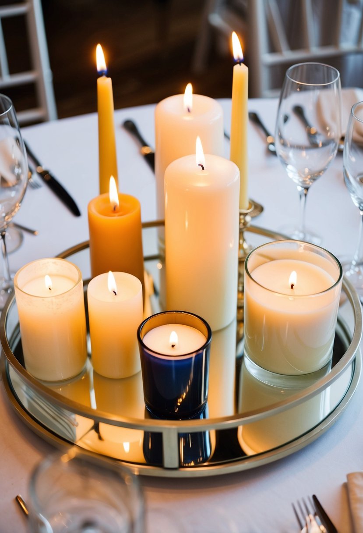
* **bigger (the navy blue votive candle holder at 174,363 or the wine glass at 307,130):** The wine glass.
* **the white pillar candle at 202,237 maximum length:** 6.9 inches.
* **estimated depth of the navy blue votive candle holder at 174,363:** 33.4 inches.
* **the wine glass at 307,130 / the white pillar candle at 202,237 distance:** 10.6 inches.
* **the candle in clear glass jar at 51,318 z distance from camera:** 35.6 inches.
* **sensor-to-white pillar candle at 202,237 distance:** 37.2 inches.
